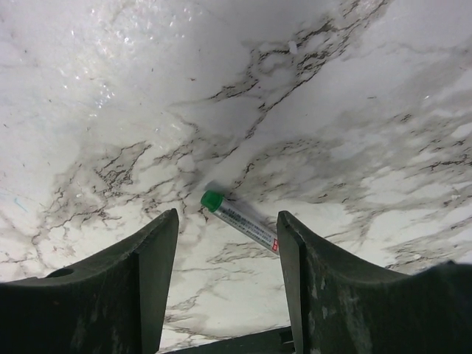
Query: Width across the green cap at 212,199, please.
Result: About 0.01 metres
